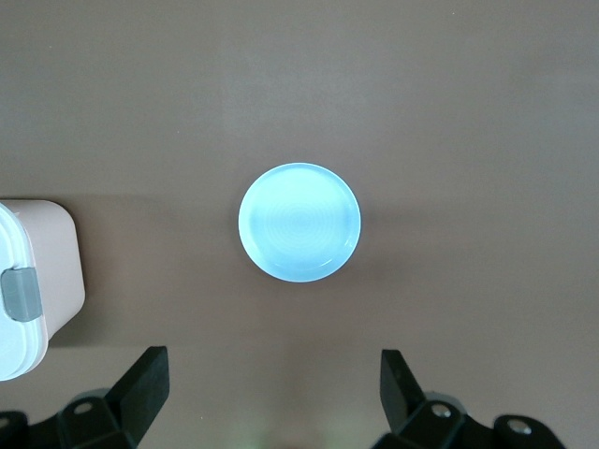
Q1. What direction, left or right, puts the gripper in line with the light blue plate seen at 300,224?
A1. right

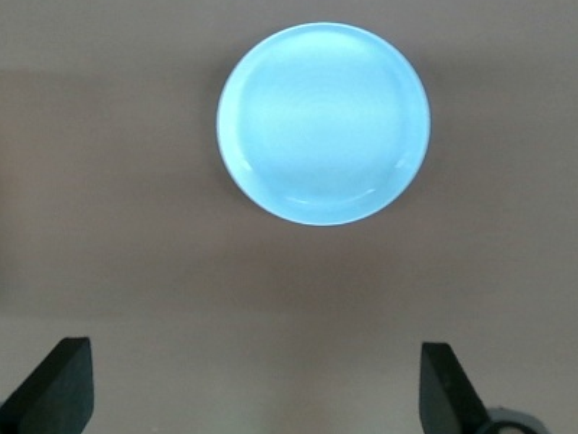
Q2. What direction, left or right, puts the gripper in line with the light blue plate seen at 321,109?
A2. right

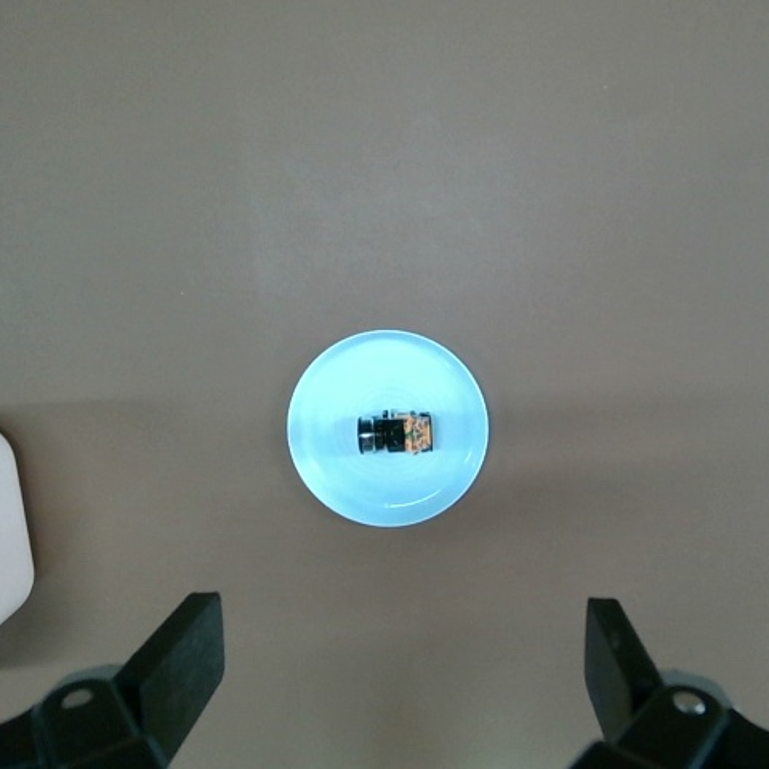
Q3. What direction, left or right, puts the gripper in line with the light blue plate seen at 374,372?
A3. left

